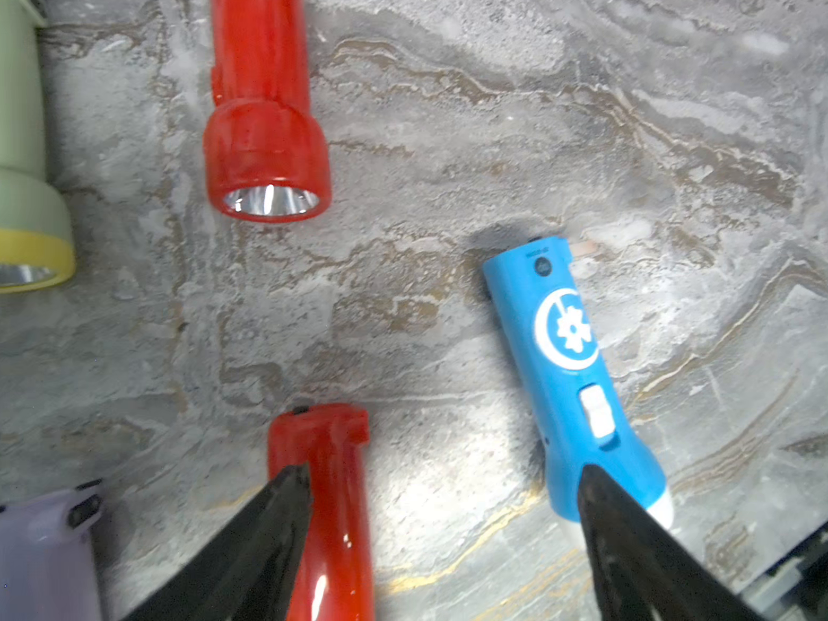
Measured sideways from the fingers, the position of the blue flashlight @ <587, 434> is 5.6 cm to the right.
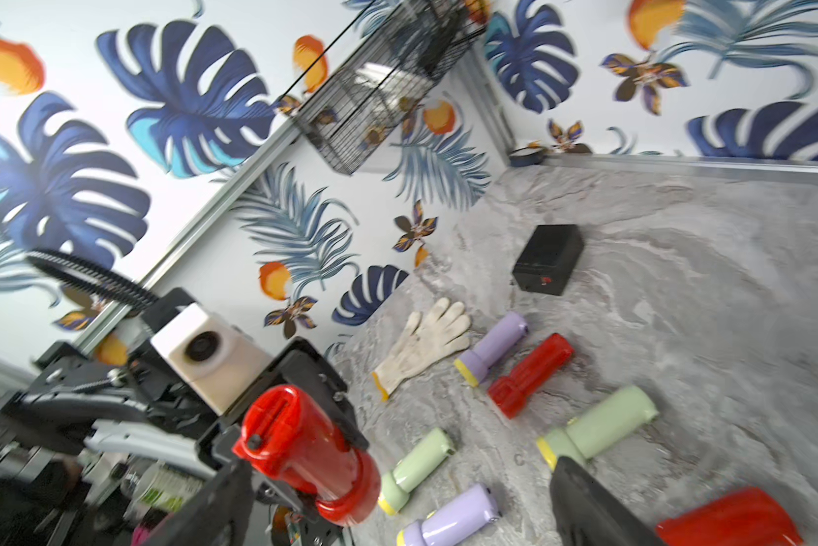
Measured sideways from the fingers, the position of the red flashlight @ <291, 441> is 5.1 cm to the left.
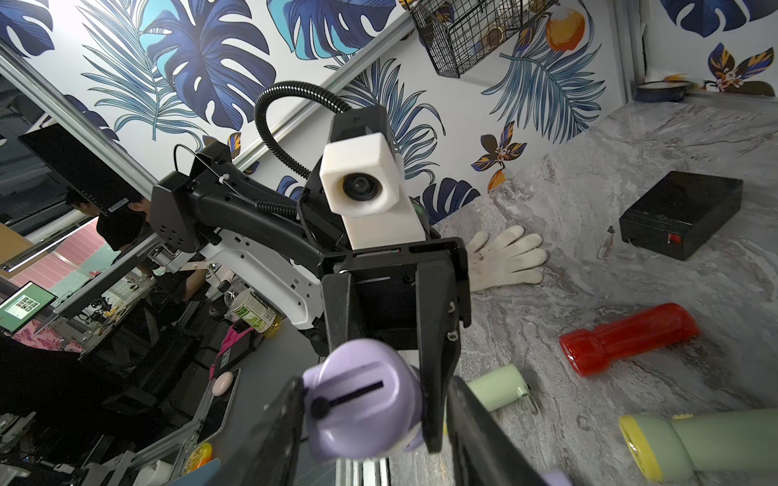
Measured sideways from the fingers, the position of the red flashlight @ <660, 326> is 30.2 cm to the right.
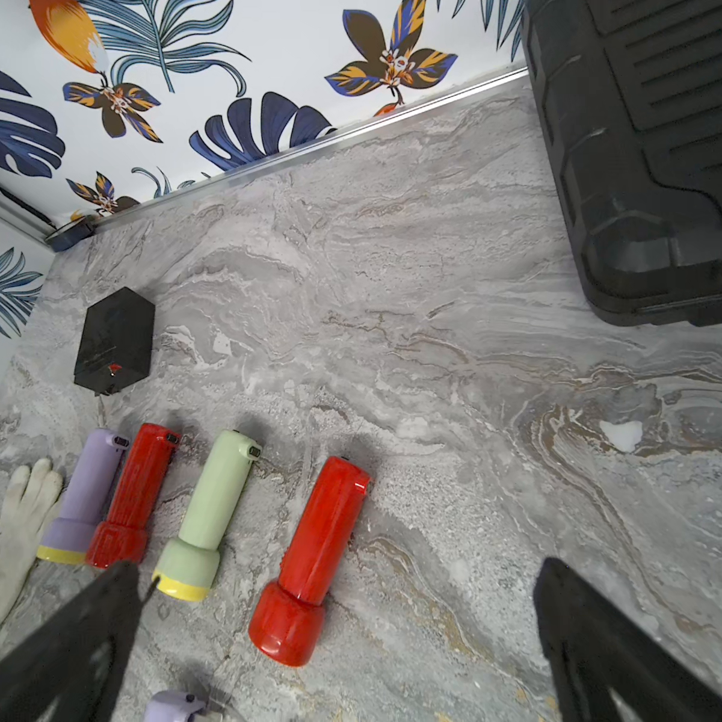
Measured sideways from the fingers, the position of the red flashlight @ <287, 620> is 3.5 cm to the left.
